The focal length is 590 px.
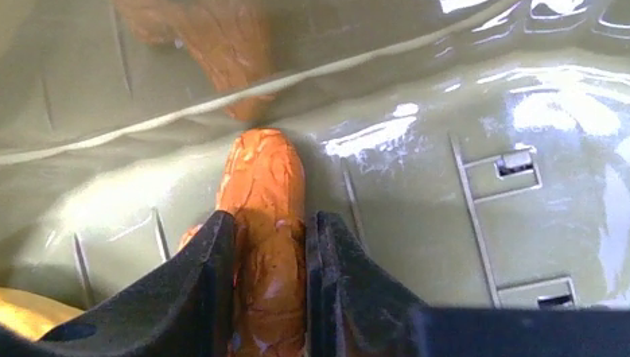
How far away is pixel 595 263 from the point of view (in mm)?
157

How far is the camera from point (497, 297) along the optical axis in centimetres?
16.4

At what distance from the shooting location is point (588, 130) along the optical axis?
15.4 cm

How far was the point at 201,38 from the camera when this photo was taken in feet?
0.348

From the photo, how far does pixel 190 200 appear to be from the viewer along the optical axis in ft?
0.602

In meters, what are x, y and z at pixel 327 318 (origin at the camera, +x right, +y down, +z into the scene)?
(0.002, 0.019, 0.079)

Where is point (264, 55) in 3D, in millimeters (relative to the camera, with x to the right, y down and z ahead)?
(-10, -25, 118)

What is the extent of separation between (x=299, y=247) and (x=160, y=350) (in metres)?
0.076

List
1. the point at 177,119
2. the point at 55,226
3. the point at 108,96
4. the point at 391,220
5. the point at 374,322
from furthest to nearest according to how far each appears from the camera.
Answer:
the point at 55,226
the point at 391,220
the point at 177,119
the point at 108,96
the point at 374,322

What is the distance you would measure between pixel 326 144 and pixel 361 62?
42 millimetres

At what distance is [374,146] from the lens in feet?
0.551

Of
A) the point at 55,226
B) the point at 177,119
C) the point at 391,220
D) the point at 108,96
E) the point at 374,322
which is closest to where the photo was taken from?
the point at 374,322

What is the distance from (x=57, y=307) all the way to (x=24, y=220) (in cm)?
3.5

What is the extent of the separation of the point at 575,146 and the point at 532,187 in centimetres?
1.6

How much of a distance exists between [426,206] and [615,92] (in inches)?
2.27

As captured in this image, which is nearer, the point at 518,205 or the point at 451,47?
the point at 451,47

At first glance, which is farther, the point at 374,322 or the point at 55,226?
the point at 55,226

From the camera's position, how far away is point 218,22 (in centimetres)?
10.1

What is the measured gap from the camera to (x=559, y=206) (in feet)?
0.518

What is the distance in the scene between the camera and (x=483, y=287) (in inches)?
6.48

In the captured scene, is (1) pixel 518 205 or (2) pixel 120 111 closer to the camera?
(2) pixel 120 111

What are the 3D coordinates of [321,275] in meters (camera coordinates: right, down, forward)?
(0.001, 0.016, 0.099)

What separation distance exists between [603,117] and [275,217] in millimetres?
90
